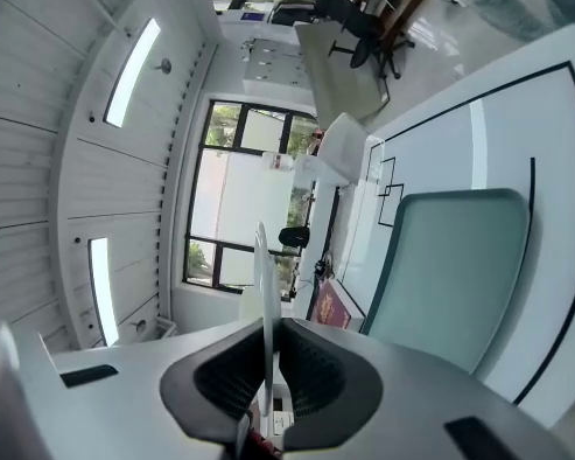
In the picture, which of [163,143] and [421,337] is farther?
[163,143]

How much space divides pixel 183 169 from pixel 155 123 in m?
0.887

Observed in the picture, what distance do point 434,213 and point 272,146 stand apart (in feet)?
10.508

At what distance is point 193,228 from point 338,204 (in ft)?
8.694

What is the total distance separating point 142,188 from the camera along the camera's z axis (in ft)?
6.730

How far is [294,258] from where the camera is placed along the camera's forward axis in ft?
10.523

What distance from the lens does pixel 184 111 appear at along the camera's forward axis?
2.416 metres

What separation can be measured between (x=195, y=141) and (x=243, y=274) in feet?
8.494

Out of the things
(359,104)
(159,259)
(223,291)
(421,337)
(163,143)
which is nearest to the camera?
(421,337)

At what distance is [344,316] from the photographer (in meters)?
0.404

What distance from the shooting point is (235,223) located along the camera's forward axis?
3134 mm

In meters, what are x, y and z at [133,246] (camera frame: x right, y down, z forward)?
(-2.196, 0.228, 2.031)

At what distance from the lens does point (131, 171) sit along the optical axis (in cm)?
174.6

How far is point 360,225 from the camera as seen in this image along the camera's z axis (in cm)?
52.0

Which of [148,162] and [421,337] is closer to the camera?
[421,337]

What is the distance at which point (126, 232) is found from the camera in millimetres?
1855

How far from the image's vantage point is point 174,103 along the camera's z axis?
86.19 inches

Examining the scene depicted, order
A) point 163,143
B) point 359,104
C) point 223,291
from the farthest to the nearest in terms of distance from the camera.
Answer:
point 223,291 → point 163,143 → point 359,104

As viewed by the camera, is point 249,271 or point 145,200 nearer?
point 145,200

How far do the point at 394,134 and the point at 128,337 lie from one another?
11.945 ft

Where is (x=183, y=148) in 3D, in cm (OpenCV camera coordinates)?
(-170.8, -136.3, 254.5)

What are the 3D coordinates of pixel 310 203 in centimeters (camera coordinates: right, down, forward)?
(41.1, -46.4, 310.0)

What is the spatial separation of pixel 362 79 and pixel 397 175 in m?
2.398
